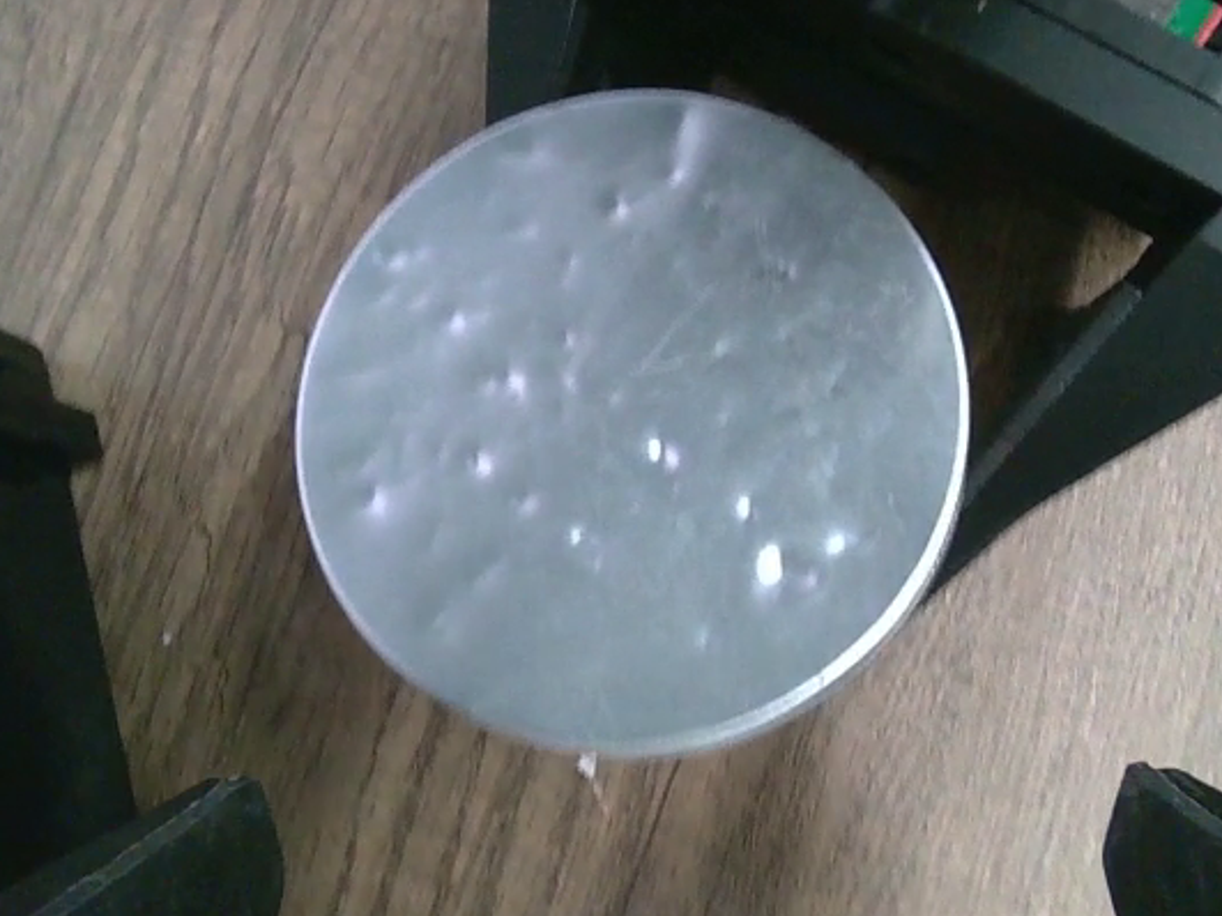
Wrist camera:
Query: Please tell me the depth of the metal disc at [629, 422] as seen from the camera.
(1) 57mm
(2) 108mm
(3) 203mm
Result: 2
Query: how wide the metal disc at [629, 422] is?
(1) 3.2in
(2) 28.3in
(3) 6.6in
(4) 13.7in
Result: 1
